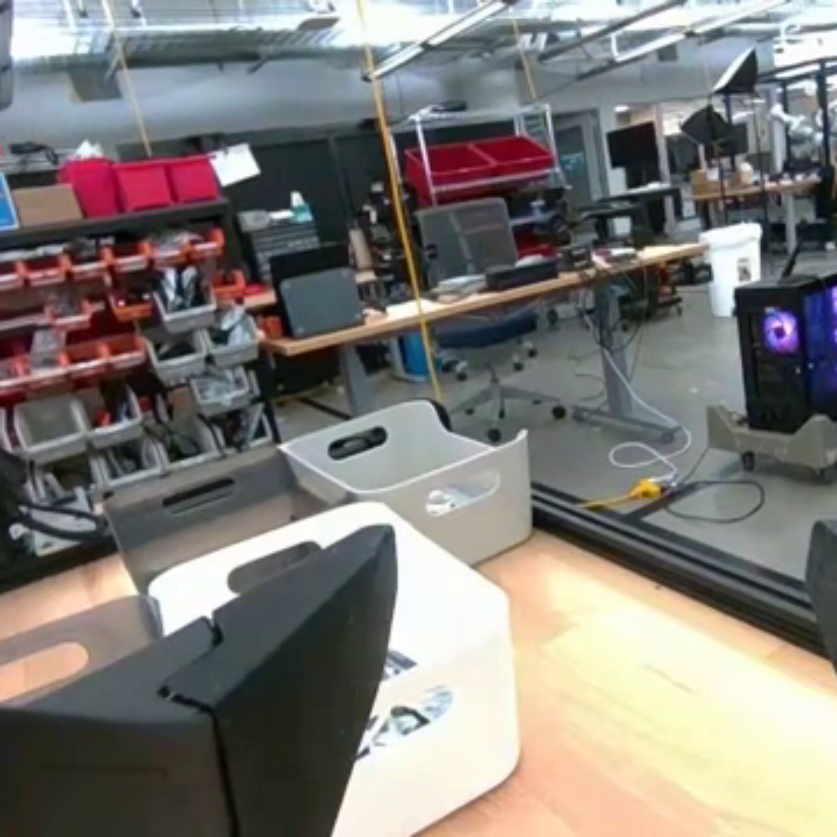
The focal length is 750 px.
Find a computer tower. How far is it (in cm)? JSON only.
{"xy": [814, 356], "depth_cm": 249.4}
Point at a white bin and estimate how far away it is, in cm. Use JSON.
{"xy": [387, 456], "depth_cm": 69.1}
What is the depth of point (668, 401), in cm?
334.4
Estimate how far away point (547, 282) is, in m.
2.73
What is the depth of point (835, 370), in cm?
255.3
